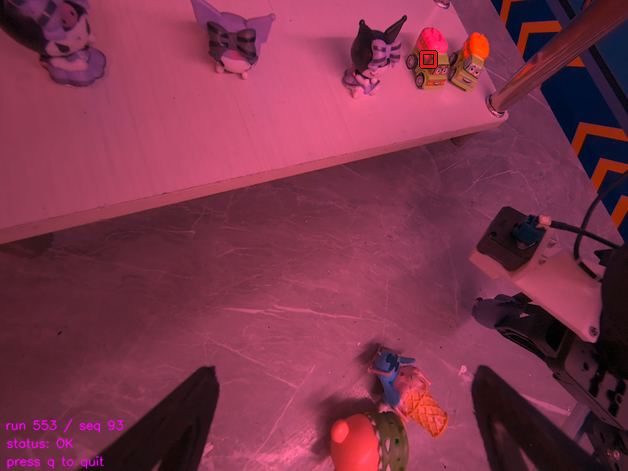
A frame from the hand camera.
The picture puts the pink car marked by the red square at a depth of 272 millimetres.
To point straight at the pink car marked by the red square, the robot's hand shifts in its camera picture up.
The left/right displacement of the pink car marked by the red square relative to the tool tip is 90 millimetres right.
